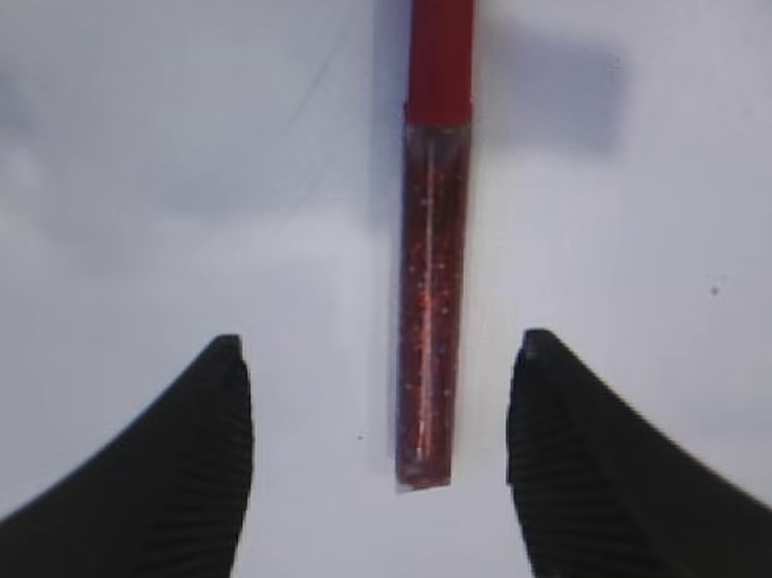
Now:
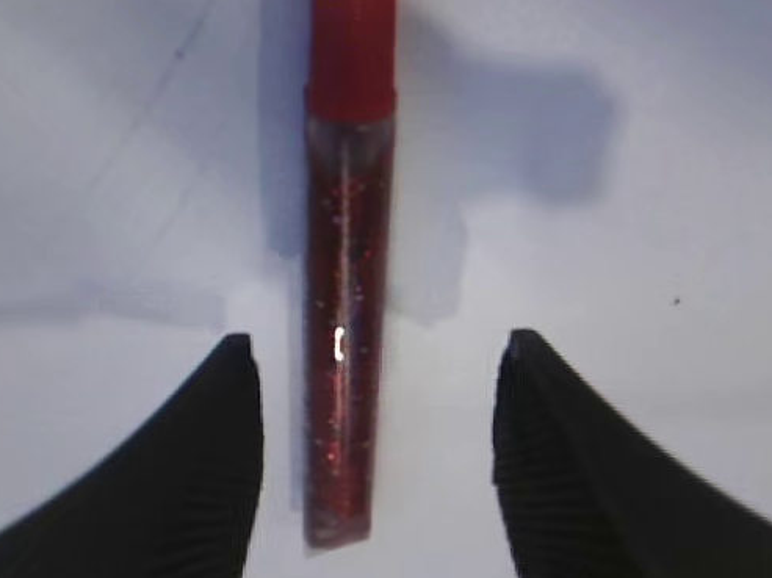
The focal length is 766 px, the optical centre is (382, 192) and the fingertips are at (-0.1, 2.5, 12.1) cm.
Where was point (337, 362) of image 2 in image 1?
[423, 320]
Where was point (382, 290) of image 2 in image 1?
[461, 261]
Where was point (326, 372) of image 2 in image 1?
[415, 327]
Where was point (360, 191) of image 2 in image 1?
[441, 180]
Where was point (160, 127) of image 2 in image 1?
[298, 132]
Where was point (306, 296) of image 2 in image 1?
[401, 264]
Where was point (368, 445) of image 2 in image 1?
[449, 394]
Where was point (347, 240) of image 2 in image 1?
[431, 218]
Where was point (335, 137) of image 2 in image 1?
[424, 137]
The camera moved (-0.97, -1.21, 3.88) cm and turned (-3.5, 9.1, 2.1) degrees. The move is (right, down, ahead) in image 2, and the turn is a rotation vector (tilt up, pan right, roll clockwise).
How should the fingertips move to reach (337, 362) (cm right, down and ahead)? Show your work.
In image 1: (423, 320)
Lens distortion: small
With the camera's turn undone = (423, 320) rotated by (3.5, -9.1, -2.1) degrees = (305, 273)
Parallax in y = 273 - 362 = -89 px
Pixels from centre = 273 - 192 = 81 px
Depth = (focal length * move down - pixels from centre * move ahead) / parallax = (766 * (-1.21) - 81 * 3.88) / (-89) = (-926.86 - 314.28) / (-89) = -1241.14 / (-89) = 13.9 cm
Right of the camera = (x - centre x) * depth / focal length = (337 - 382) * 13.9 / 766 = -0.8 cm
Down from the camera = (y - centre y) * depth / focal length = (362 - 192) * 13.9 / 766 = 3.1 cm
Offset = (right, down, depth) - fingertips = (-0.8, 3.1, 13.9) - (-0.1, 2.5, 12.1) = (-0.7, 0.6, 1.8) cm
Would closing now pinch that exact spot? maybe
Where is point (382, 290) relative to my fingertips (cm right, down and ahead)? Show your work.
In image 1: (461, 261)
Lens distortion: small
With the camera's turn undone = (461, 261) rotated by (3.5, -9.1, -2.1) degrees = (341, 213)
Parallax in y = 213 - 290 = -77 px
Pixels from centre = 213 - 192 = 21 px
Depth = (focal length * move down - pixels from centre * move ahead) / parallax = (766 * (-1.21) - 21 * 3.88) / (-77) = (-926.86 - 81.48) / (-77) = -1008.34 / (-77) = 13.1 cm
Right of the camera = (x - centre x) * depth / focal length = (382 - 382) * 13.1 / 766 = 0.0 cm
Down from the camera = (y - centre y) * depth / focal length = (290 - 192) * 13.1 / 766 = 1.7 cm
Offset = (right, down, depth) - fingertips = (0.0, 1.7, 13.1) - (-0.1, 2.5, 12.1) = (0.1, -0.8, 1.0) cm
Would closing now pinch that exact spot? maybe
